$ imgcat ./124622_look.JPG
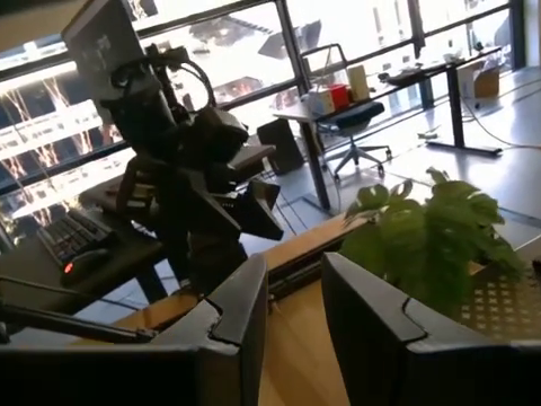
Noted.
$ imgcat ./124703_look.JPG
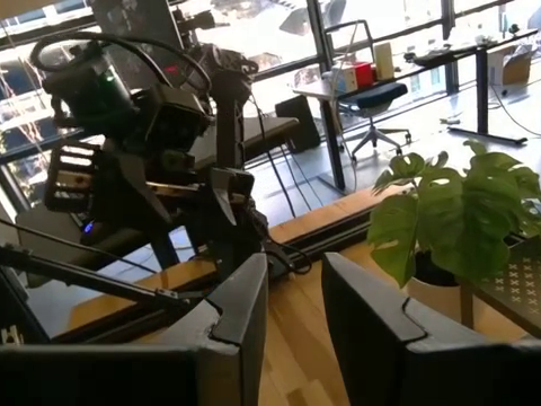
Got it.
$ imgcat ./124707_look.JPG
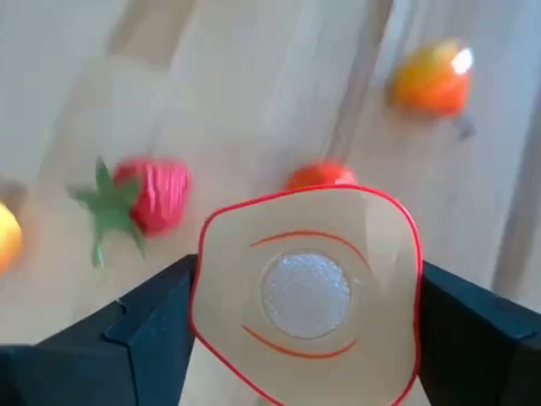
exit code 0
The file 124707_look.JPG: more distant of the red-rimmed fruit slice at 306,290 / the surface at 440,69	surface at 440,69
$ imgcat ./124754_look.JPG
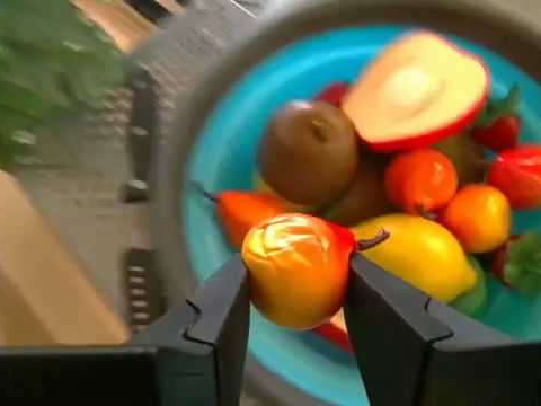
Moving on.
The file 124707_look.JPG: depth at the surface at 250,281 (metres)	0.09
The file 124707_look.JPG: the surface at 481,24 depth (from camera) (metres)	0.19
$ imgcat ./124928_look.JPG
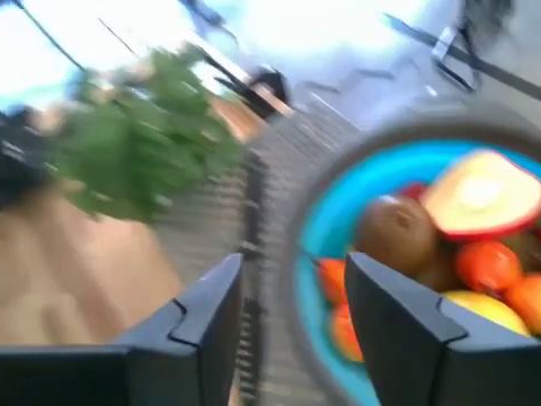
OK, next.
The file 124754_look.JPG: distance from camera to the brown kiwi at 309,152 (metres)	0.16
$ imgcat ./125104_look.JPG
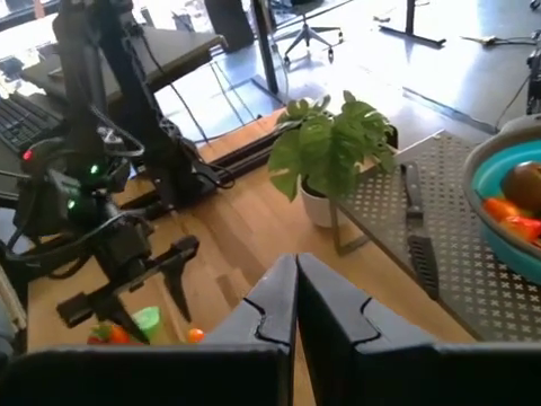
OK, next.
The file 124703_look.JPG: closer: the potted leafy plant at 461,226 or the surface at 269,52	potted leafy plant at 461,226
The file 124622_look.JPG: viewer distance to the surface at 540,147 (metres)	2.72
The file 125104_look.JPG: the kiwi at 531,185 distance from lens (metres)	0.35
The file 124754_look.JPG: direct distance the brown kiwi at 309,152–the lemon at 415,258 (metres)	0.06
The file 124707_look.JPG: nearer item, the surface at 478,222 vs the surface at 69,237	surface at 69,237
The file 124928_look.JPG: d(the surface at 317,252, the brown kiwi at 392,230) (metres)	0.05
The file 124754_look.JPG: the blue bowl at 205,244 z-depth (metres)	0.16
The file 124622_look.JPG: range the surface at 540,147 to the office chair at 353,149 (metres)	1.43
